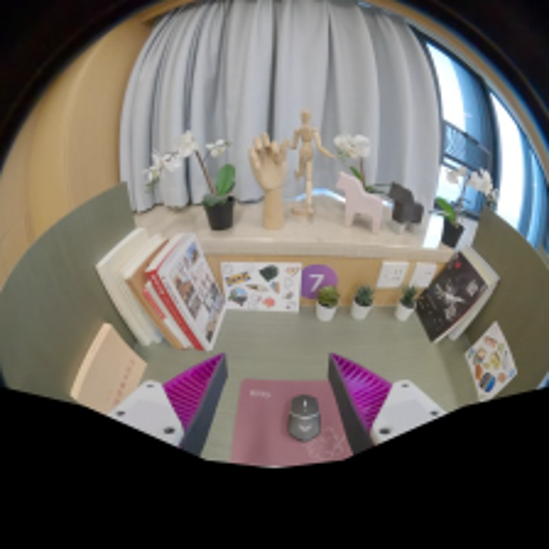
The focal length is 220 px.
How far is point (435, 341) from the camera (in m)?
0.48
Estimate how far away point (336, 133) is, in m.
0.71
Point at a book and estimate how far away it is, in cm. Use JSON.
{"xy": [109, 371], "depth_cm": 31.8}
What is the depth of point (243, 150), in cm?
65.7
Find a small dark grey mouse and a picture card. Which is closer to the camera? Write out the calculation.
Small dark grey mouse: at (305, 422), depth ~ 31.6 cm
Picture card: at (246, 287), depth ~ 59.1 cm
Comparison: 31.6 < 59.1
Closer to the camera: small dark grey mouse
